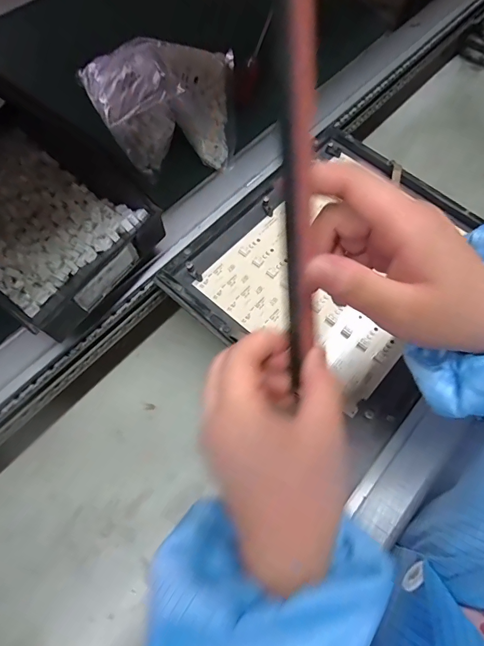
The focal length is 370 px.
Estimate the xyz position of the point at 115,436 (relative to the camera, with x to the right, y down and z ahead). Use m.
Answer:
(-0.145, 0.132, 0.437)

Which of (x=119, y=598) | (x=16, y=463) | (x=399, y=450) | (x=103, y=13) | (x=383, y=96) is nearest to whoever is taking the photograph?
(x=399, y=450)

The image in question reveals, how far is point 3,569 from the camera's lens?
0.384 meters

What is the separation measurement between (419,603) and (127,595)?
0.996 feet

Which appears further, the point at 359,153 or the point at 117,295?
the point at 359,153

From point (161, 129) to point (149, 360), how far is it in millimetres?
271

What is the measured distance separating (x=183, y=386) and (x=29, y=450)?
0.592 feet

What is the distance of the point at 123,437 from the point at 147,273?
0.629 feet

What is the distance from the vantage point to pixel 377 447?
0.322 meters

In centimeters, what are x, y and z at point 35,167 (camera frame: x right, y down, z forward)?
(-20.8, -15.7, 39.7)

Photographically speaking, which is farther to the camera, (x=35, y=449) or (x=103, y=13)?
(x=103, y=13)

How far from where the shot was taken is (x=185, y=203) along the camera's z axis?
46.0cm

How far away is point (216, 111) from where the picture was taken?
0.468 meters

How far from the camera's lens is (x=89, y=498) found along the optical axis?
0.407 m

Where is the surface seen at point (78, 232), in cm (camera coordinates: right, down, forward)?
(-16.2, -9.0, 38.7)

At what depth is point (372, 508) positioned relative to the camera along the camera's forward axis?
0.301 metres

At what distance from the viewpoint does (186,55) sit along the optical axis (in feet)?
1.583

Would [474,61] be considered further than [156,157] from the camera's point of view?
Yes

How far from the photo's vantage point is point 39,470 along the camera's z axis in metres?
0.416

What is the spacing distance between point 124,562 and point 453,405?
365 mm

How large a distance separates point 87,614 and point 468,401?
40.7 centimetres

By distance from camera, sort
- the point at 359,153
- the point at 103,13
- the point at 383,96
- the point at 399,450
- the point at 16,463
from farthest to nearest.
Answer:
the point at 103,13
the point at 383,96
the point at 359,153
the point at 16,463
the point at 399,450

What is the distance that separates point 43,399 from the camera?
383 mm
